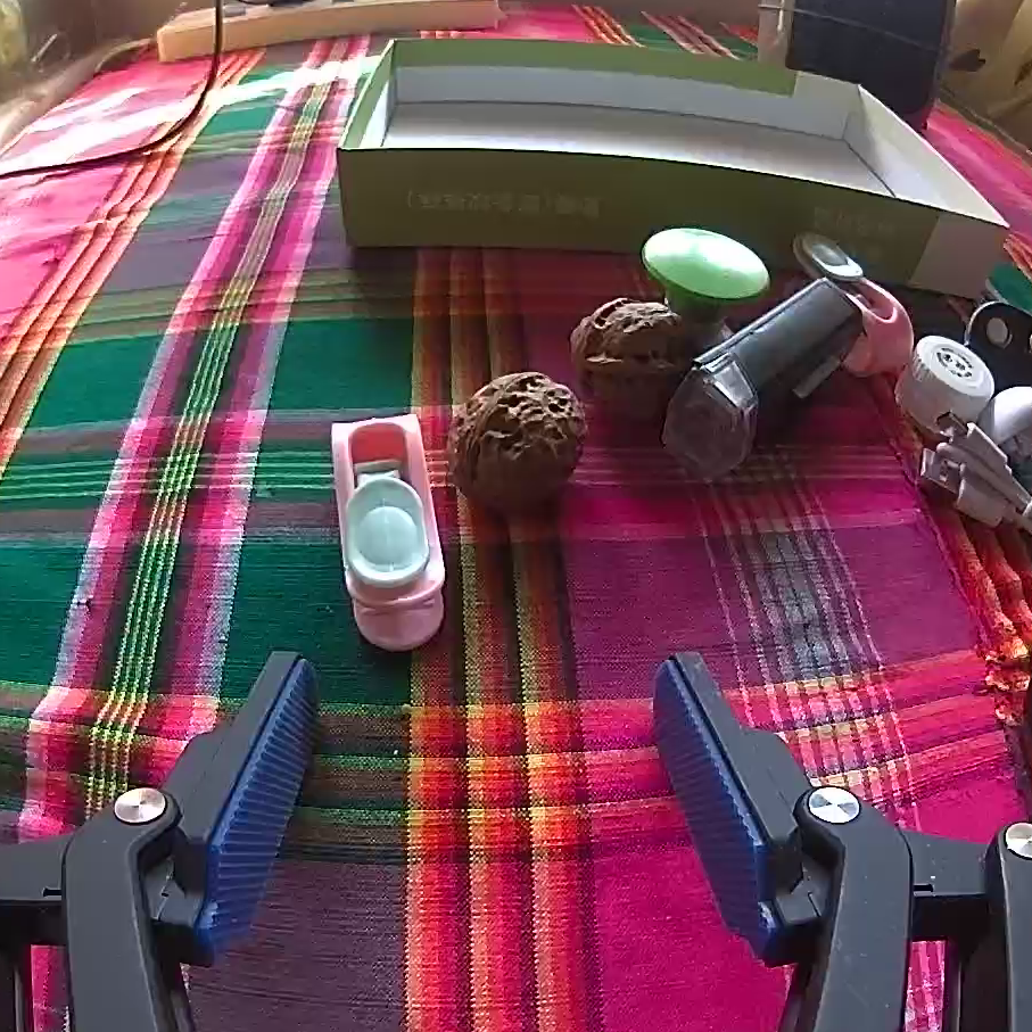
Q1. Viewed upside down, would the pink clip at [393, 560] look lower in the photo than the green knob?
A1. No

Q2. If this image were a map with north pointing down, which of the pink clip or the green knob would lie further north?
A2. The pink clip

Q3. If your gaze crosses the photo side to side and lands on the pink clip earlier than the green knob, which edge is it heading toward, right or left?
A3. Right

Q4. Which would be the incorrect pick if the instruction was 'take the one on the left in this view', the pink clip or the green knob?
A4. The green knob

